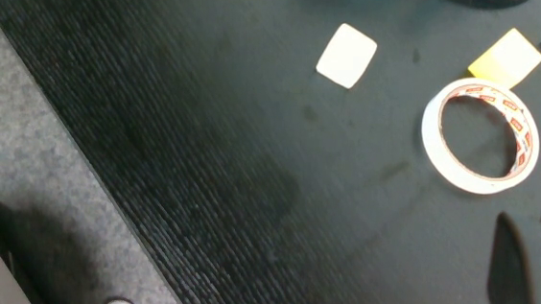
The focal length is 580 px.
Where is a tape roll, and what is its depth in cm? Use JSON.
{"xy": [480, 133], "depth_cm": 48.6}
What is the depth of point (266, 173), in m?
0.427
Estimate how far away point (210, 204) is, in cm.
40.8
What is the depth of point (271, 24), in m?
0.478
